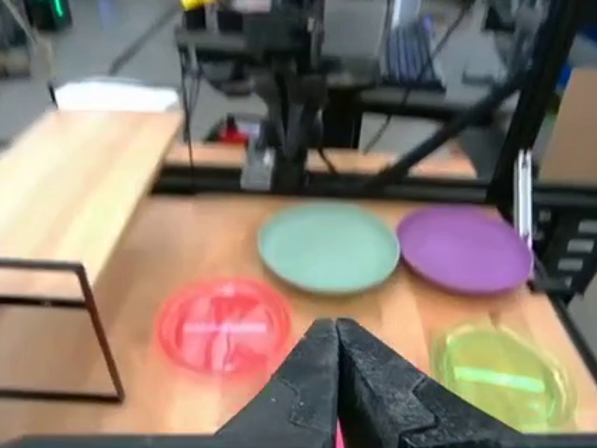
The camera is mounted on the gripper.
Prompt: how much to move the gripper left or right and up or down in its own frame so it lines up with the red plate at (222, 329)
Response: left by 9.9 centimetres, down by 21.0 centimetres

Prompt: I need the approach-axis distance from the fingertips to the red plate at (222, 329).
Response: 38.5 centimetres

